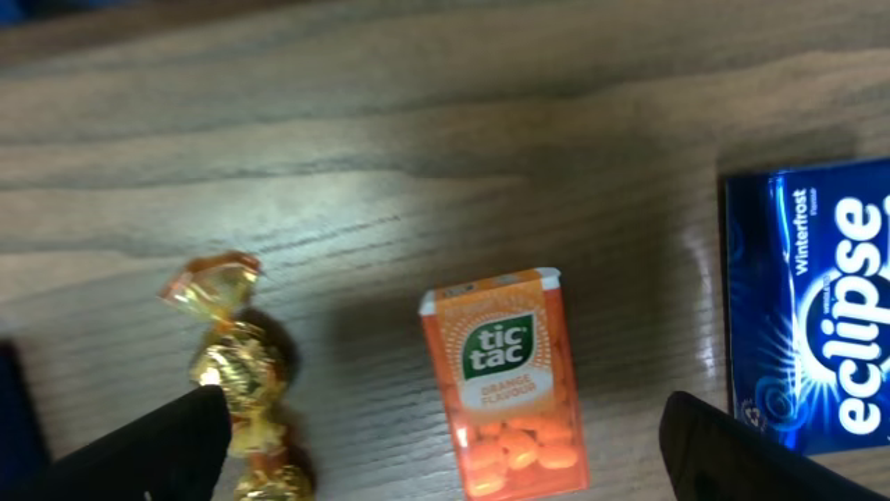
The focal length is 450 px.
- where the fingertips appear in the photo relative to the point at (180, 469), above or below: Above
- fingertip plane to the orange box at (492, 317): 1 inch
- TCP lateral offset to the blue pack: Right 4 inches
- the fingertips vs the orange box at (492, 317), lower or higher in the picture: Lower
